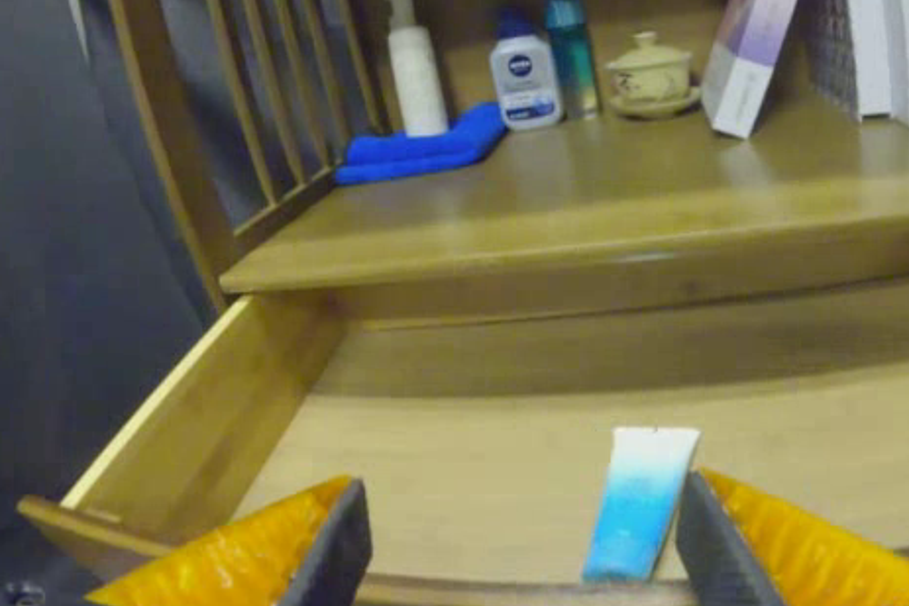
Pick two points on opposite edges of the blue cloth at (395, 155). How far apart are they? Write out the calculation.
Real size: about 15.9 cm
Opposite edges: (338, 171), (503, 126)
Size in the image = sqrt((503 - 338)^2 + (171 - 126)^2) = 171 px
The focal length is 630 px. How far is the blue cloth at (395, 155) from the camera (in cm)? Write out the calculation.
Distance = focal length * real size / size in the image = 630 * 15.9 / 171 = 58.6 cm
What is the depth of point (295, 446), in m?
0.375
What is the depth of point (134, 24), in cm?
30.9
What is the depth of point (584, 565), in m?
0.263
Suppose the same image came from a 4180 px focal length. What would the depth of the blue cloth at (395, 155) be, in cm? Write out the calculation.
Distance = focal length * real size / size in the image = 4180 * 15.9 / 171 = 388.7 cm
